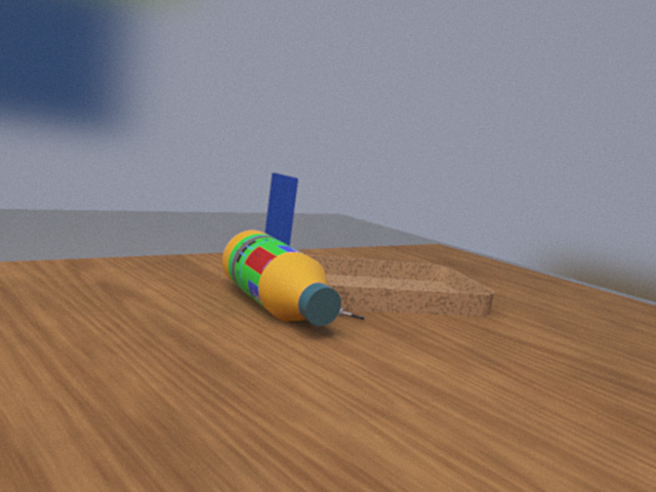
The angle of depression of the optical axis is 11 deg.
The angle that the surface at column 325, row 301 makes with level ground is 90 deg.
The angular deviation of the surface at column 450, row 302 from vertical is 0 deg.
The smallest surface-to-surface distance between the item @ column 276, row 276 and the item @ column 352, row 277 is 0.008m.
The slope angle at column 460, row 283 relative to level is 90 deg.
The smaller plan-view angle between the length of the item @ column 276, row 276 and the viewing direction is 32 deg.
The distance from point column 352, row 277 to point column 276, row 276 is 0.200m.
